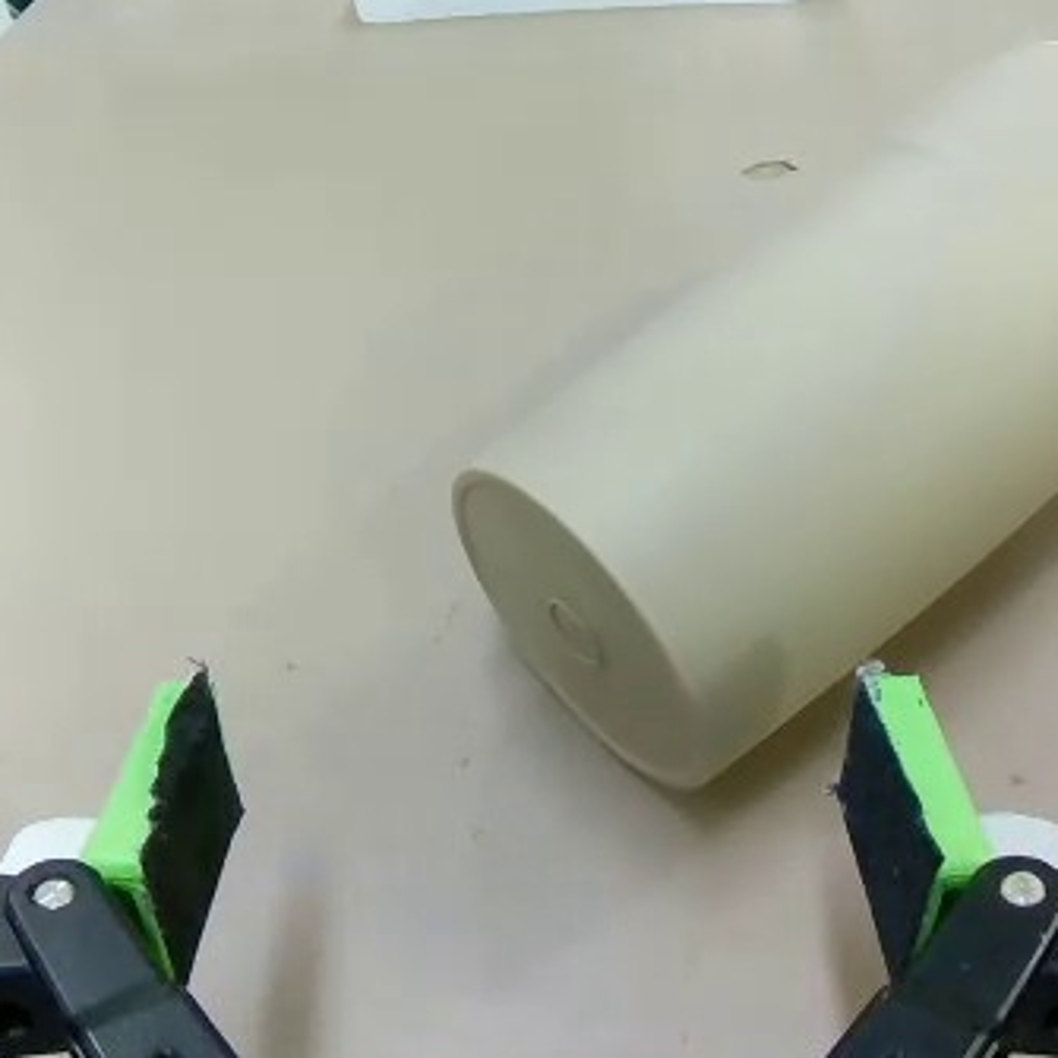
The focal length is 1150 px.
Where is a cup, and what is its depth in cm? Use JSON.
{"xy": [860, 415], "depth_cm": 17.1}
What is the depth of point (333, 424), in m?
0.28
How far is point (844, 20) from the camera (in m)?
0.44
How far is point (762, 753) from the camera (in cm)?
19.9
